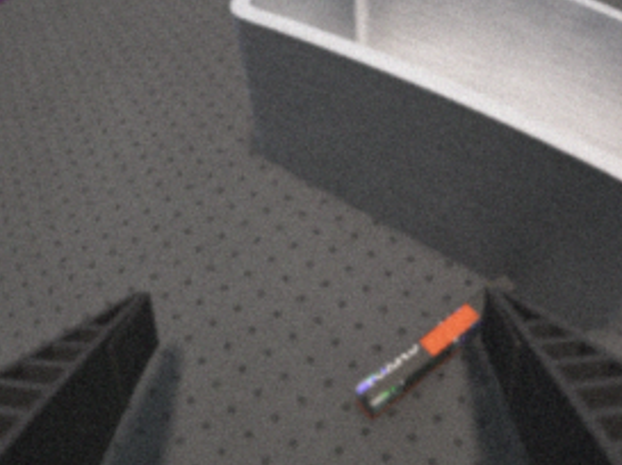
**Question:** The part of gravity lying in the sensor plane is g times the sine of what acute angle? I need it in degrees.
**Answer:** approx. 35 deg

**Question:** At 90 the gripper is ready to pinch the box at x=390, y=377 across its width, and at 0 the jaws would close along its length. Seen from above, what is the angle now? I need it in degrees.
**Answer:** approx. 37 deg

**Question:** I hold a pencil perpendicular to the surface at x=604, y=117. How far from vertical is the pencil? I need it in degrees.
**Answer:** approx. 90 deg

